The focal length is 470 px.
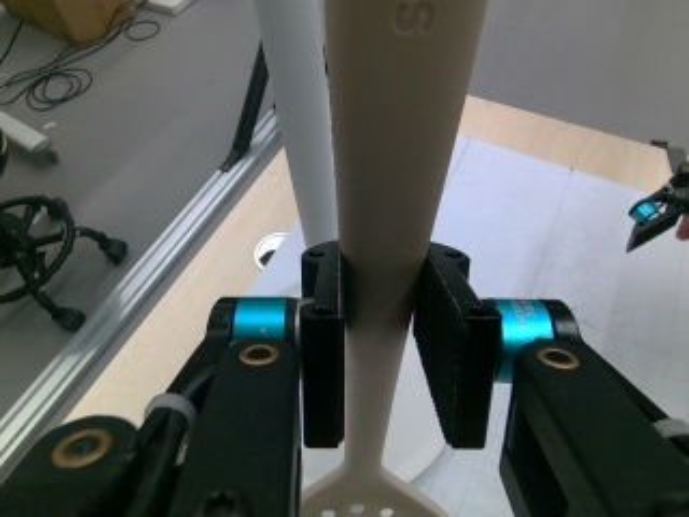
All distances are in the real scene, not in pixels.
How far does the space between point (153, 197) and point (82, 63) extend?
0.810 metres

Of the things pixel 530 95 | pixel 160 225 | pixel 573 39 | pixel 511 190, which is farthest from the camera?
pixel 573 39

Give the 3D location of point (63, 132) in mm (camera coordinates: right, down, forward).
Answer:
(-954, -428, 1549)

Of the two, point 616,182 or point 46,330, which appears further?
point 46,330

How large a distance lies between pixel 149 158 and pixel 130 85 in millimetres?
413

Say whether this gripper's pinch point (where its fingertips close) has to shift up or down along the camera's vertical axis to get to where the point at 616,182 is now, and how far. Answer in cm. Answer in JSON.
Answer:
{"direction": "up", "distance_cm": 9.4}

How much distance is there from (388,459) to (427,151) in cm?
34.4

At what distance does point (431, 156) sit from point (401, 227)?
15mm

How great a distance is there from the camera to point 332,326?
0.076 meters

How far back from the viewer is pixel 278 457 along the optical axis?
52mm

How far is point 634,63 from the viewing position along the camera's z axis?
1.712 metres

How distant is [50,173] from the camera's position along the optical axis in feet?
4.745

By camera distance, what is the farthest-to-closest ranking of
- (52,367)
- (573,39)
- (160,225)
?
(573,39) → (160,225) → (52,367)

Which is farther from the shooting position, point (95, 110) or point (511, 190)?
point (95, 110)

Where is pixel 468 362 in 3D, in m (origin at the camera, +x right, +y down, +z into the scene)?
(0.020, 0.017, 0.077)

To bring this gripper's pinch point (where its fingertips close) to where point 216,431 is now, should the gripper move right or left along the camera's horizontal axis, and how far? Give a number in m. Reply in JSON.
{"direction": "left", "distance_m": 0.023}

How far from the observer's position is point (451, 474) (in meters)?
0.375

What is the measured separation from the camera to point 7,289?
119.8 cm

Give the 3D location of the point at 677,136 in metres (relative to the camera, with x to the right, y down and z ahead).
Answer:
(1.065, -0.390, 1.503)

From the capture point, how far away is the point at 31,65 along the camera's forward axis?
1.762 m

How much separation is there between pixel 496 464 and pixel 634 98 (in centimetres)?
166.9

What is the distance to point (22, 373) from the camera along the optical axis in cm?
110.5

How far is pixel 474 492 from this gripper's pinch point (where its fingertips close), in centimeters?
32.5

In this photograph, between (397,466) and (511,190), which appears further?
(511,190)

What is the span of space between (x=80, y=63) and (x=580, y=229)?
192.8cm

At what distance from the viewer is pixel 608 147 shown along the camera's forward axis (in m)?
0.583

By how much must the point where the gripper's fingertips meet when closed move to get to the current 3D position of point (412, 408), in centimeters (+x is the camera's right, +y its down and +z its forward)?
(4.9, 11.9, 28.0)
